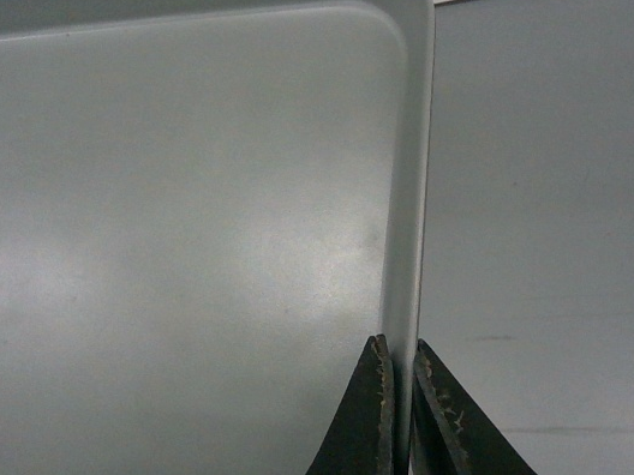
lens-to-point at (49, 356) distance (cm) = 12.4
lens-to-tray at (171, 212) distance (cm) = 13.2
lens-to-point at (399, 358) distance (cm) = 9.1
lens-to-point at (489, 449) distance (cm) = 6.6
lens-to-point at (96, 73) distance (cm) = 16.0
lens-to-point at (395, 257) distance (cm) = 10.5
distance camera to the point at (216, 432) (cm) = 10.7
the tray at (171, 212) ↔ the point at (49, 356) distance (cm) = 4.7
